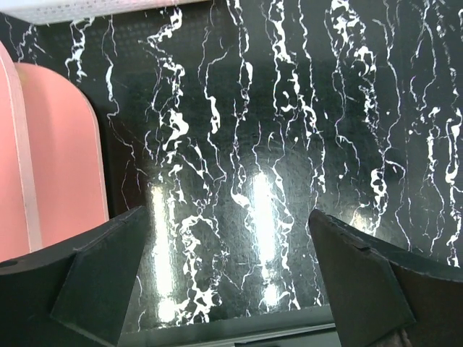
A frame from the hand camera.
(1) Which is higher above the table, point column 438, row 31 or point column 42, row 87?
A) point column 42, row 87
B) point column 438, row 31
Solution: A)
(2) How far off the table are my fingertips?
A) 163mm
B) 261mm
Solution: B)
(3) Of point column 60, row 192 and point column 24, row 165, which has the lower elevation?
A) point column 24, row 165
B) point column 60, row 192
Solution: B)
